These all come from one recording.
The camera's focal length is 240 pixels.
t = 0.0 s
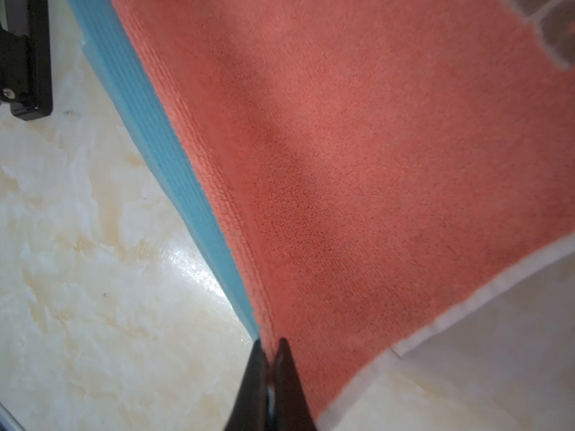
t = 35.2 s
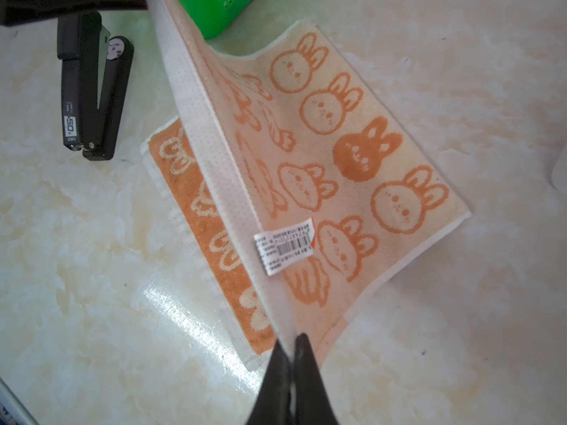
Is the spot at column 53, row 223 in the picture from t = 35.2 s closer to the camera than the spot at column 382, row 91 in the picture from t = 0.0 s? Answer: No
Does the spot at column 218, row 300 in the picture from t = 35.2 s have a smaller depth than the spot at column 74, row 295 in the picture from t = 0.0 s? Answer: No
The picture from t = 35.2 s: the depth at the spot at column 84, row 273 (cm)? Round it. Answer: 26
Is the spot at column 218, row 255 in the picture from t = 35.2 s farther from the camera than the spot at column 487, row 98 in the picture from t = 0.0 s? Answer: Yes
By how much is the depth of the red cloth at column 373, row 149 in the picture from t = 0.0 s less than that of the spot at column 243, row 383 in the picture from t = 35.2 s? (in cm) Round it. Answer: 10
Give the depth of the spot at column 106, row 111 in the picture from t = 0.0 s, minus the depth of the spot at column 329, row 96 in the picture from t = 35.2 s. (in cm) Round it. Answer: -9
